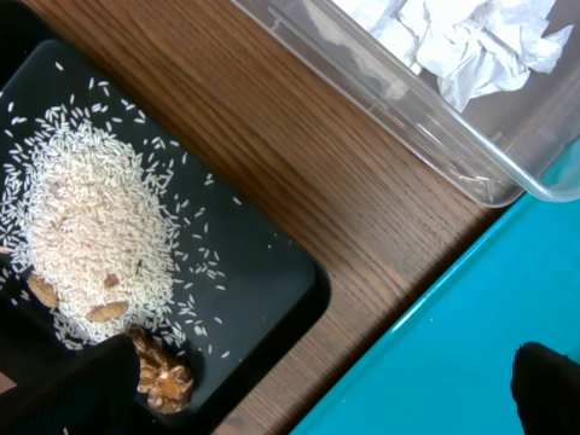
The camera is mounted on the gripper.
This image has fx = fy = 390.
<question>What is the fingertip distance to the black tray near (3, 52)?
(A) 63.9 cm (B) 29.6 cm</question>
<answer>(B) 29.6 cm</answer>
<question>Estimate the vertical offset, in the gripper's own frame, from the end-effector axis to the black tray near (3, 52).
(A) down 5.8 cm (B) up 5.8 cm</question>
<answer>(B) up 5.8 cm</answer>
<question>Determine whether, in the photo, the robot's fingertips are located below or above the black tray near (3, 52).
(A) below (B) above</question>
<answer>(A) below</answer>
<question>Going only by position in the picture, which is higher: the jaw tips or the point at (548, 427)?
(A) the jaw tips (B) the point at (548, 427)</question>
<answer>(A) the jaw tips</answer>
